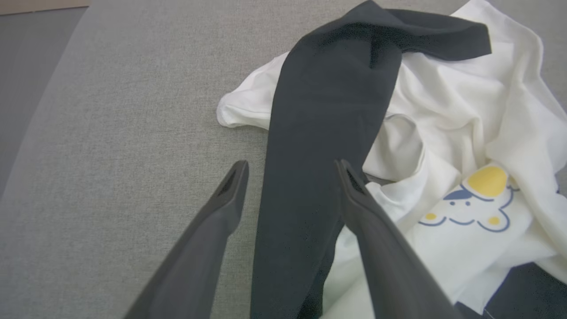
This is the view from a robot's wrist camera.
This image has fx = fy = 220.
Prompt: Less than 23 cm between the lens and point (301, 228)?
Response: yep

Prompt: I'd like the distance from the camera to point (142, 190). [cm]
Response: about 17.6 cm

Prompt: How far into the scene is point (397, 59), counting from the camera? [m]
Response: about 0.177 m

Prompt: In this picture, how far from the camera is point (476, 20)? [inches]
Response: about 9.2 in

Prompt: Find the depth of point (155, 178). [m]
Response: about 0.179 m

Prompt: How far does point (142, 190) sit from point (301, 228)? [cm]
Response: about 13.4 cm

